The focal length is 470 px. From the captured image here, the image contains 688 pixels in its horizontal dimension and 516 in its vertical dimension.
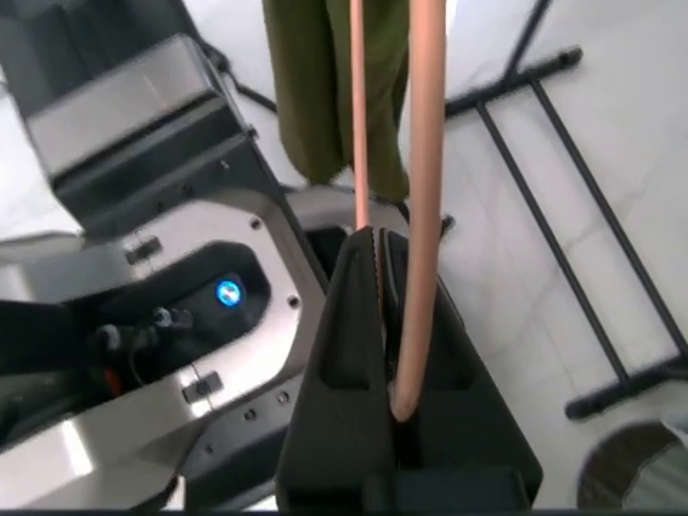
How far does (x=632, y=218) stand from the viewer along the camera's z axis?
1032 millimetres

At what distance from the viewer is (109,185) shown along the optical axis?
0.343 m

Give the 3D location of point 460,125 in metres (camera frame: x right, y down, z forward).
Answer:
(0.274, -0.312, 1.091)

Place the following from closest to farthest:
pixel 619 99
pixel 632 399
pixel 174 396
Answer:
pixel 174 396 → pixel 632 399 → pixel 619 99

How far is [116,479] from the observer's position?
28.6cm

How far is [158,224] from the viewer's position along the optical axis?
0.331m

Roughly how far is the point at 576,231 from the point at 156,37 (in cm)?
96.0

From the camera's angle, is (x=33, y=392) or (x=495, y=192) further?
(x=495, y=192)

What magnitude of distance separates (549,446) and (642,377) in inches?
9.25

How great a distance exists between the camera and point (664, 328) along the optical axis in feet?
3.226

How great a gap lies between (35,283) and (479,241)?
906 mm

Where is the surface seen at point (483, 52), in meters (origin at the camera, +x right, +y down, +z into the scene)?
(0.338, -0.499, 1.120)

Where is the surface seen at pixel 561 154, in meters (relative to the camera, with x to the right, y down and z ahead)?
(0.498, -0.239, 1.065)

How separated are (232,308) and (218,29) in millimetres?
1063

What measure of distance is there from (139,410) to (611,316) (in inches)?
39.26

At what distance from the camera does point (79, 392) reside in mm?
273

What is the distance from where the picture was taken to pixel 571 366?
0.985 m

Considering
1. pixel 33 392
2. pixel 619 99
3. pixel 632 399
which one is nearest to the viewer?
pixel 33 392

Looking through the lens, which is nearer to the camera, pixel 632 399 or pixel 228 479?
pixel 228 479

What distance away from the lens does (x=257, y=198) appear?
334 millimetres

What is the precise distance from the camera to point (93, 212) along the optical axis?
349mm

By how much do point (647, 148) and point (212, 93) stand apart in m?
1.078

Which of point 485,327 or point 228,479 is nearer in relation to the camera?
point 228,479
